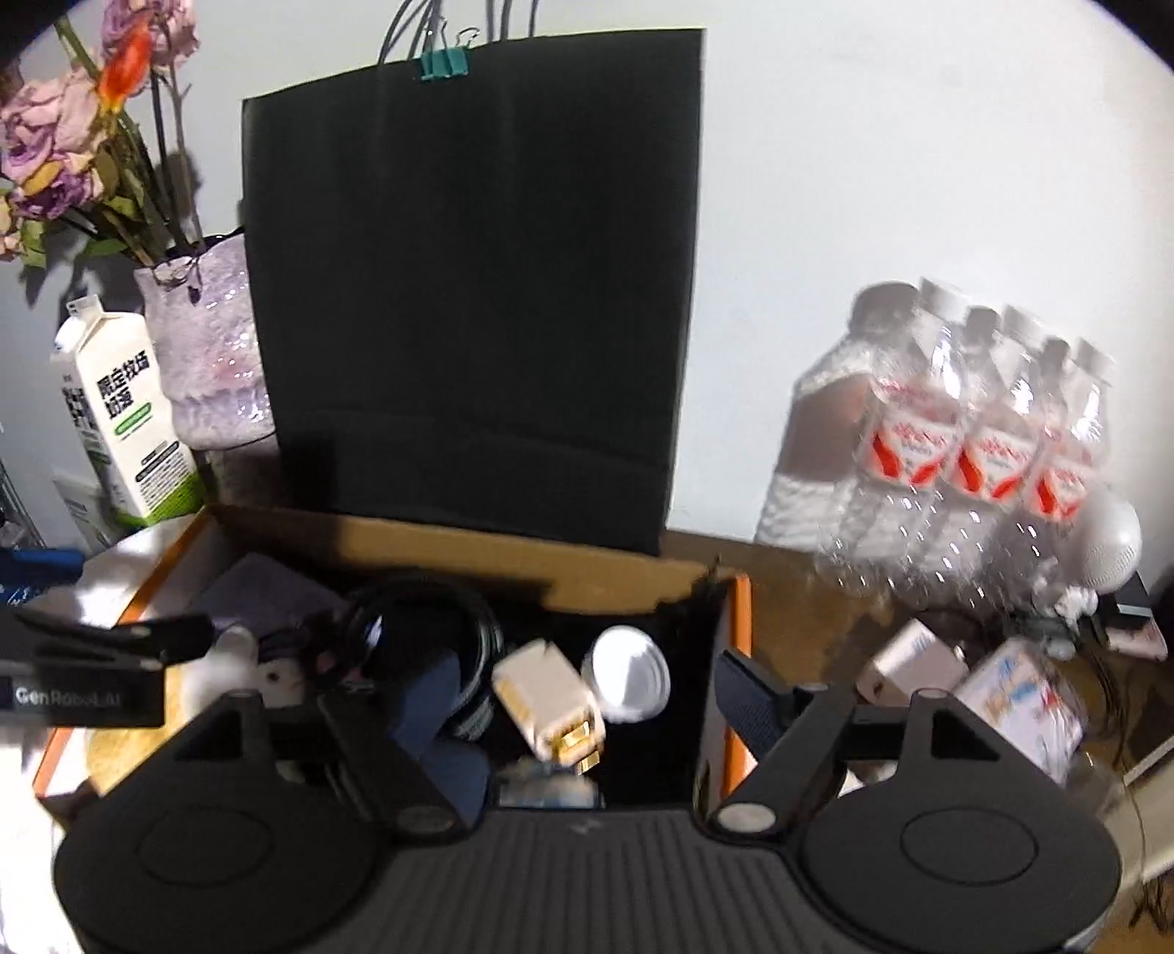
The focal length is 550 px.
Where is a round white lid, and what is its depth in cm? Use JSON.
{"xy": [632, 676], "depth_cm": 23.6}
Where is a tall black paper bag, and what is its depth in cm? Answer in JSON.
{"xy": [470, 294], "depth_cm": 23.8}
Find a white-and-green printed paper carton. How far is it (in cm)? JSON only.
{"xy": [129, 426], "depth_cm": 30.5}
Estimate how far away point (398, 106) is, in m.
0.189
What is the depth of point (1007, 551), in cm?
32.6
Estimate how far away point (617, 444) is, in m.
0.261
